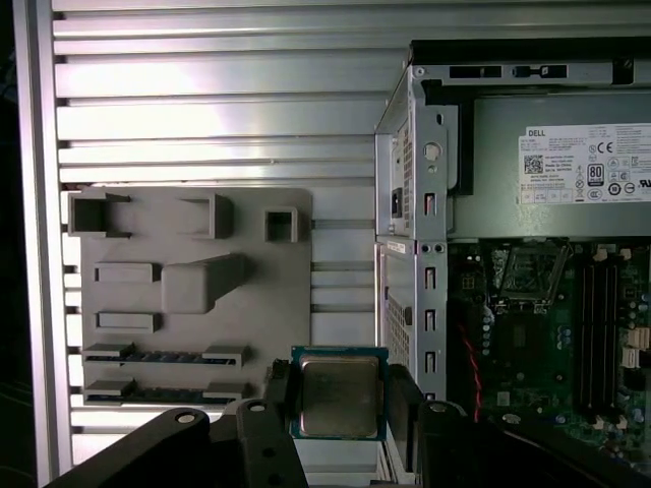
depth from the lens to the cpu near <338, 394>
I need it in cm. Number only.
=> 15.5
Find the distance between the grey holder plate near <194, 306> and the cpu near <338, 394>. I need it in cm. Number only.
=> 12.0
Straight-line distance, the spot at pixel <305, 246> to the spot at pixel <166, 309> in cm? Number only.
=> 16.2
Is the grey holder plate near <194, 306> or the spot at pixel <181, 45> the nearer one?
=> grey holder plate near <194, 306>
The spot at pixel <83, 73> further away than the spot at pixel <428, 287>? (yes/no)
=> Yes.
